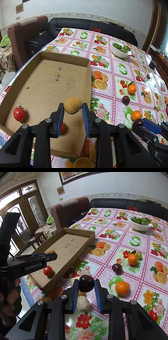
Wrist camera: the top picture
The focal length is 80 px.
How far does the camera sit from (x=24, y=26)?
0.723 metres

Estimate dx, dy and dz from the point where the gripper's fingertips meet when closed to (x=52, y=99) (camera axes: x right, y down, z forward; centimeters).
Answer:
(-6.2, 0.5, 6.3)

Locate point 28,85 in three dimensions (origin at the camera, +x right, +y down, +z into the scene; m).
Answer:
(-0.168, 0.003, 0.202)

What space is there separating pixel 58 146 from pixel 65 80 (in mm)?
186

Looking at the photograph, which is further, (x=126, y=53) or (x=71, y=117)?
(x=126, y=53)

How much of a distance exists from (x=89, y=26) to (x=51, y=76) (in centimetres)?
139.8

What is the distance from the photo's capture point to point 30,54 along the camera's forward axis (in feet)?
3.596

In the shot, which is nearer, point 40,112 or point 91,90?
point 40,112

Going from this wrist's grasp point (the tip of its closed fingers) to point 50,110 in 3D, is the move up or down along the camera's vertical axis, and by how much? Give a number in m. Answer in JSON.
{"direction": "down", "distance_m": 0.027}

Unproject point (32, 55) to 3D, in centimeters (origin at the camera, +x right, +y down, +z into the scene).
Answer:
(-87.6, -51.3, 110.8)

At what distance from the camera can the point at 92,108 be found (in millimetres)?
206

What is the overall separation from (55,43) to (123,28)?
1.556 metres

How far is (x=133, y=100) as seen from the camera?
0.248 m

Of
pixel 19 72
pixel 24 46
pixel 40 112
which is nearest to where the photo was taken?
pixel 40 112

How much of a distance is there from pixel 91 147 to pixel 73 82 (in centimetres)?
18.9

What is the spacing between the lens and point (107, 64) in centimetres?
35.2

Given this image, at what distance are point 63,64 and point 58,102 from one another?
0.526 feet

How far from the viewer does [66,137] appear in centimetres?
14.2

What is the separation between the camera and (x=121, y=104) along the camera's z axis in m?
0.229

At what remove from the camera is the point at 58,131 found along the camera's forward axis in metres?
0.068

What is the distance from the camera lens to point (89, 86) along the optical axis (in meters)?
0.211

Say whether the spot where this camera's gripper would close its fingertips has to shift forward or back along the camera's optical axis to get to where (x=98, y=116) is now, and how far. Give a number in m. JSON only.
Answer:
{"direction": "forward", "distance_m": 0.065}

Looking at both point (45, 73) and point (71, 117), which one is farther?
point (45, 73)

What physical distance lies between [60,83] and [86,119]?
0.169 m

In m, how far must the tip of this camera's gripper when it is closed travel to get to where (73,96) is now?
0.085

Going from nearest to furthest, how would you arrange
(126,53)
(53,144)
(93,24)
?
(53,144), (126,53), (93,24)

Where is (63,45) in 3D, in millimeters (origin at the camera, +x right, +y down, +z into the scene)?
(-109, -214, 394)
